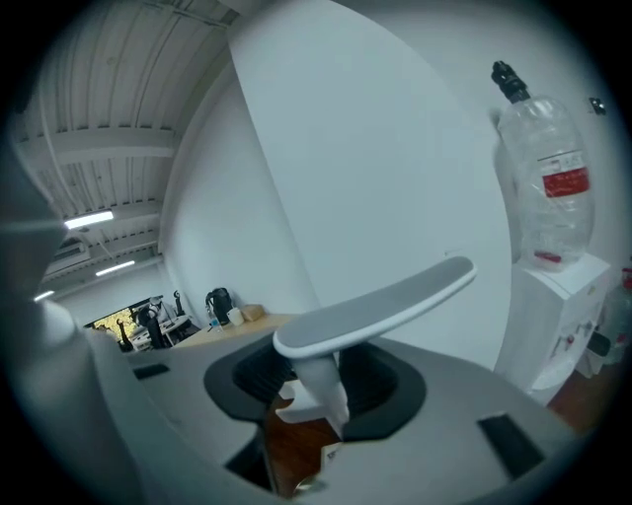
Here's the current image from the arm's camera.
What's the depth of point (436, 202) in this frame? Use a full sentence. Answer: The scene depth at point (436, 202) is 25.3 cm.
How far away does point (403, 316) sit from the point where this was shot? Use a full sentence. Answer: The depth of point (403, 316) is 6.0 cm.
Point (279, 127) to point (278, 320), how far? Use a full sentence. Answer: Measured point to point, point (279, 127) and point (278, 320) are 101.3 cm apart.
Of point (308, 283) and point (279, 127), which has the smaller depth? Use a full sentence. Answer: Of point (308, 283) and point (279, 127), the one in front from the camera's view is point (279, 127).
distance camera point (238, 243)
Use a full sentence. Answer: The depth of point (238, 243) is 104.5 cm.
